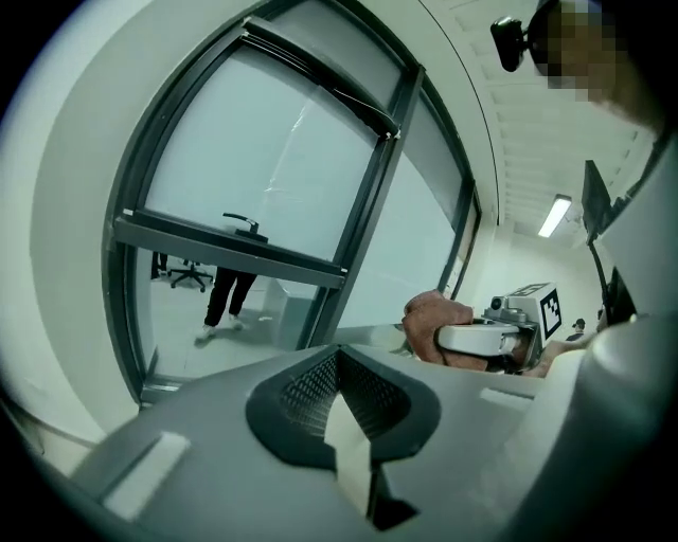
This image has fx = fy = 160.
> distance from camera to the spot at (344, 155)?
0.67 m.
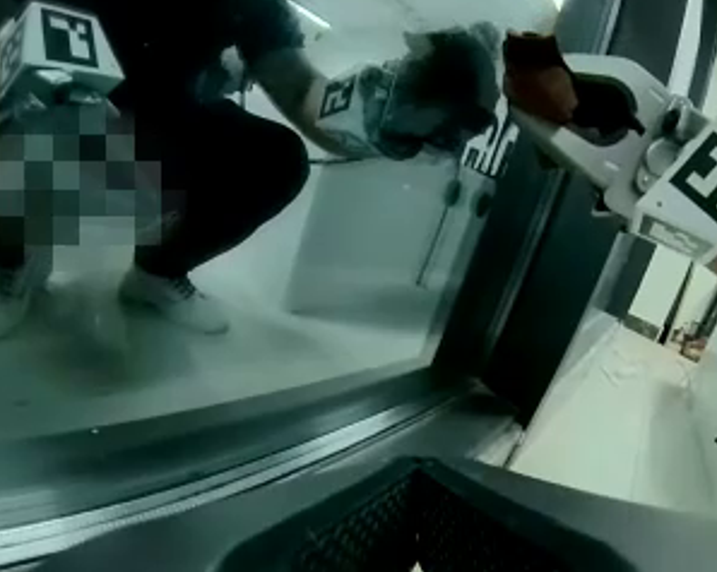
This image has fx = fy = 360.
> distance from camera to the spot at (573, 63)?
0.22 m.
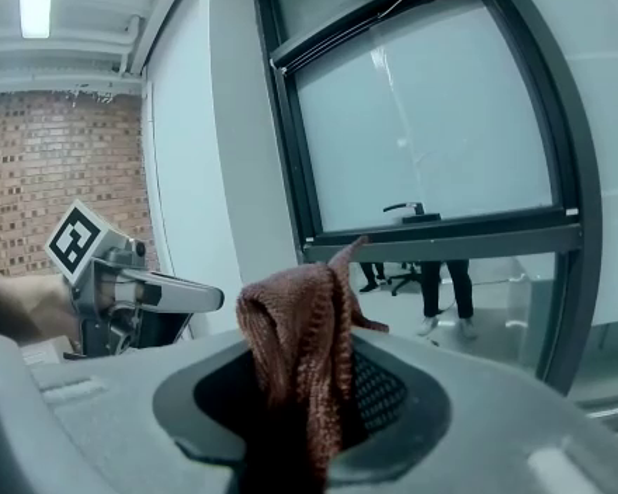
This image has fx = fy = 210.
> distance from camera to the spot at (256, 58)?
0.71 m.
